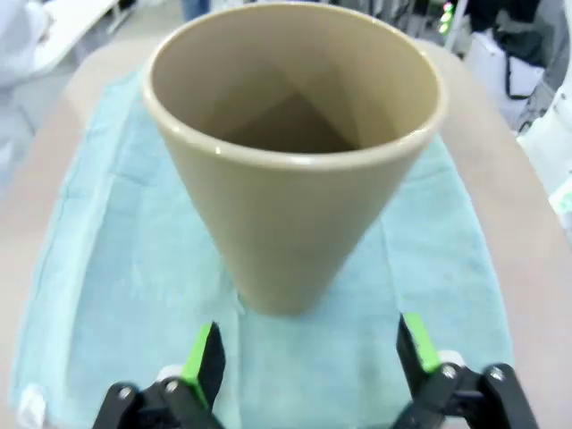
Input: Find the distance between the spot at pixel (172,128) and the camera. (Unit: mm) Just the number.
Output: 63
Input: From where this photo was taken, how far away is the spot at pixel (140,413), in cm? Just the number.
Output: 7.7
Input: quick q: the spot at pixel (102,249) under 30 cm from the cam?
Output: Yes.
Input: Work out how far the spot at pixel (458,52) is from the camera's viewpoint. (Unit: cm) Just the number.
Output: 201.2
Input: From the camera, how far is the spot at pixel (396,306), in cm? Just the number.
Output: 20.6
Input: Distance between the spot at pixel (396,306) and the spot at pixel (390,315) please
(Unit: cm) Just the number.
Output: 0.8
